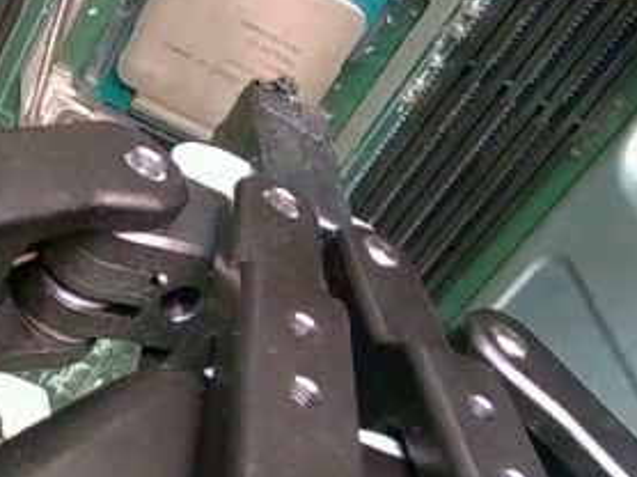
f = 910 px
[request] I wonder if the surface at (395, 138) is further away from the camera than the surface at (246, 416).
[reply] yes
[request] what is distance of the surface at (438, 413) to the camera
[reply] 3.8in
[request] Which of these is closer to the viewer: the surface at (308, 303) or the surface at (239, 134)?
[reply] the surface at (308, 303)
